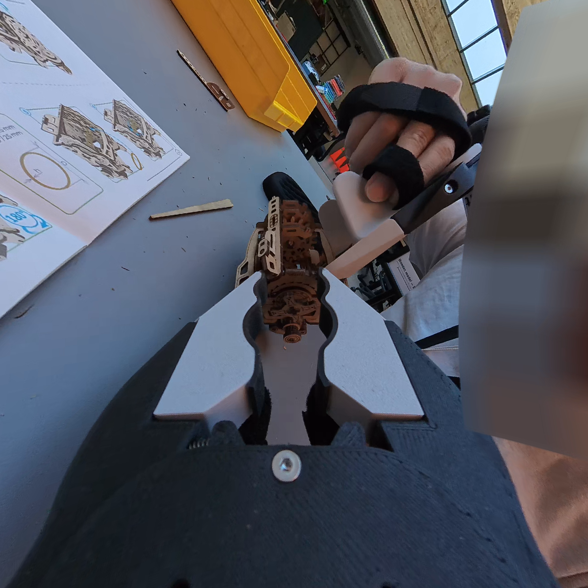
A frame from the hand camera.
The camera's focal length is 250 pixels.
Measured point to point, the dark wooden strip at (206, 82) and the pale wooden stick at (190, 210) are 302mm apart.
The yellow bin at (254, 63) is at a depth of 401mm.
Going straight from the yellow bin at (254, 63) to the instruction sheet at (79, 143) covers 394mm.
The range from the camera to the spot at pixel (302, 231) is 175mm.
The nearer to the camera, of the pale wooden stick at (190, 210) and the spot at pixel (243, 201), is the pale wooden stick at (190, 210).
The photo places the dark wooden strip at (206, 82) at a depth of 363mm.
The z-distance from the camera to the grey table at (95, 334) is 109mm.
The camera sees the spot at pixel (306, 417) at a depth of 192mm.
